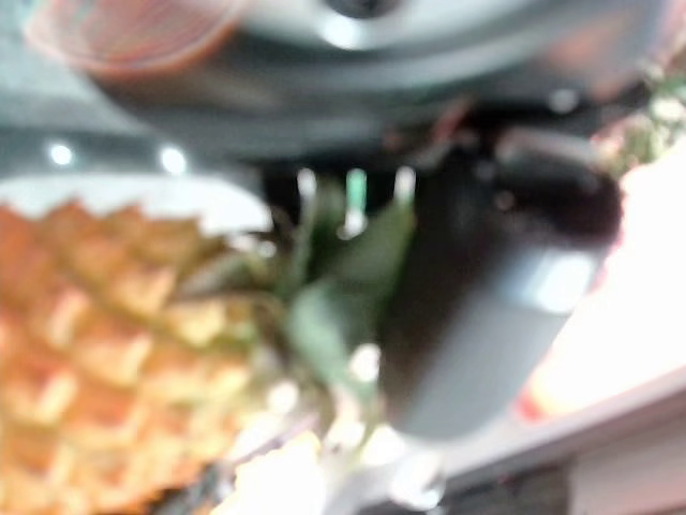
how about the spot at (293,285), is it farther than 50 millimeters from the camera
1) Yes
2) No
1
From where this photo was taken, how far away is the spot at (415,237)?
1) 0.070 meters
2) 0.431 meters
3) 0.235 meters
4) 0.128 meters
1
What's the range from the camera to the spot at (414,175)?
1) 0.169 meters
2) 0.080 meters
2
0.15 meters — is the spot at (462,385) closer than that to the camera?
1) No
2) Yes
2
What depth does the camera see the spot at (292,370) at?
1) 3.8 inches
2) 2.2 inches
1
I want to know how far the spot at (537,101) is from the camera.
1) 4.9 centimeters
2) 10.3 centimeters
1
